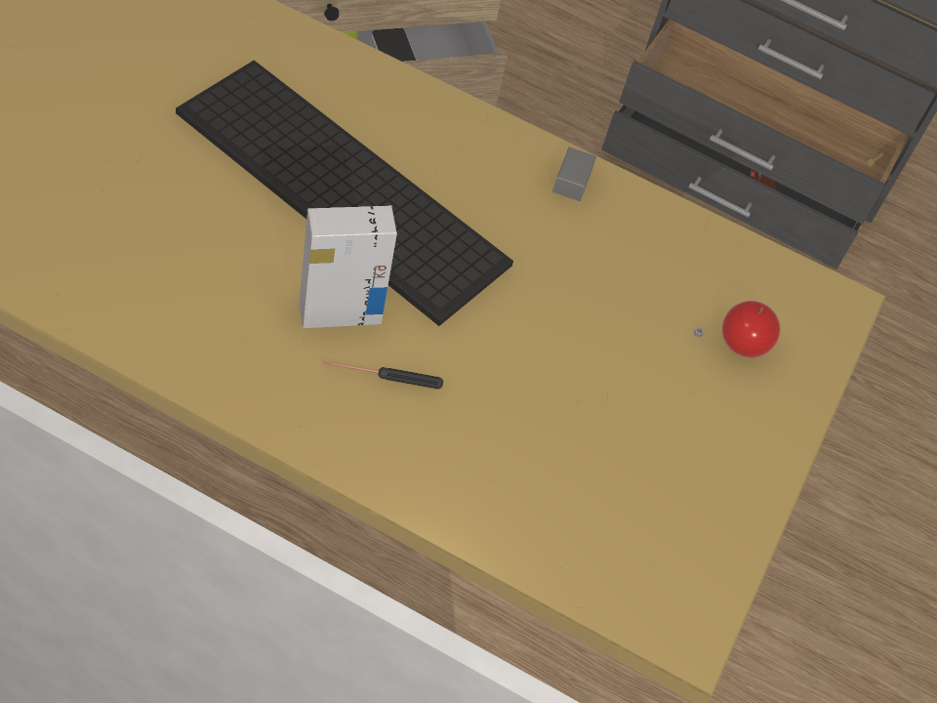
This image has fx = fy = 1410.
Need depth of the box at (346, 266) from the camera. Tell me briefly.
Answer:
It's 148 cm away.
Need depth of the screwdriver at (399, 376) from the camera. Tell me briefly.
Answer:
It's 153 cm away.
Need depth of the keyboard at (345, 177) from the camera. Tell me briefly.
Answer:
It's 168 cm away.
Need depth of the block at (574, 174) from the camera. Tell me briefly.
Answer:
It's 172 cm away.
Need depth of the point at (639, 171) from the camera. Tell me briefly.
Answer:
It's 300 cm away.
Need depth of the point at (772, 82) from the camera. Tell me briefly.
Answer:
It's 296 cm away.
